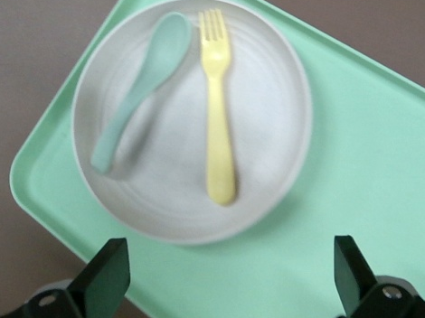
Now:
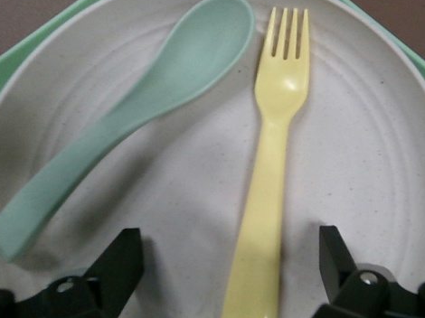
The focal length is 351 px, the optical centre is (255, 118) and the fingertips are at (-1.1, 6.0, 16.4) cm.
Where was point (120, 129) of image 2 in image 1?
[135, 102]
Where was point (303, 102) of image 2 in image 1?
[227, 63]
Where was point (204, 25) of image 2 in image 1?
[165, 34]
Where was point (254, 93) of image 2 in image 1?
[201, 63]
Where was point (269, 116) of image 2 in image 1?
[210, 76]
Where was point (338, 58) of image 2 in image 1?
[243, 31]
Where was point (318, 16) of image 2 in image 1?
[227, 10]
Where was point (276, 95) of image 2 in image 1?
[212, 62]
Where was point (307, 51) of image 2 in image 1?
[225, 32]
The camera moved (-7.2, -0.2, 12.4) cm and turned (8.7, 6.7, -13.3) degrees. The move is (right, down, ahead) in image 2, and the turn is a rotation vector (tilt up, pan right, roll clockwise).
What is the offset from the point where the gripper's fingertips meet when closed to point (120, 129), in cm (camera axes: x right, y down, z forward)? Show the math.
In image 1: (135, 102)
Lens distortion: small
Without the rotation = (135, 102) rotated by (-8.7, -6.7, 13.3) degrees = (89, 122)
Disparity in x = 89 − 120 = -31 px
Pixels from centre = 89 − 255 = -166 px
Depth = (focal length × move right − pixels from centre × move ahead) / disparity = (351 × (-7.2) − (-166) × 12.4) / (-31) = (-2527.2 − (-2058.4)) / (-31) = -468.8 / (-31) = 15.1 cm
Right of the camera = (x − centre x) × depth / focal length = (120 − 255) × 15.1 / 351 = -5.8 cm
Down from the camera = (y − centre y) × depth / focal length = (129 − 118) × 15.1 / 351 = 0.5 cm
From the fingertips = (right, down, depth) − fingertips = (-5.8, 0.5, 15.1) − (-1.1, 6.0, 16.4) = (-4.7, -5.5, -1.3) cm
Between the fingers? no
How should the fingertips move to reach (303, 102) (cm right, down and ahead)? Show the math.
In image 1: (227, 63)
Lens distortion: small
Without the rotation = (227, 63) rotated by (-8.7, -6.7, 13.3) degrees = (193, 106)
Disparity in x = 193 − 303 = -110 px
Pixels from centre = 193 − 255 = -62 px
Depth = (focal length × move right − pixels from centre × move ahead) / disparity = (351 × (-7.2) − (-62) × 12.4) / (-110) = (-2527.2 − (-768.8)) / (-110) = -1758.4 / (-110) = 16.0 cm
Right of the camera = (x − centre x) × depth / focal length = (303 − 255) × 16.0 / 351 = 2.2 cm
Down from the camera = (y − centre y) × depth / focal length = (102 − 118) × 16.0 / 351 = -0.7 cm
From the fingertips = (right, down, depth) − fingertips = (2.2, -0.7, 16.0) − (-1.1, 6.0, 16.4) = (3.3, -6.7, -0.4) cm
Between the fingers? no
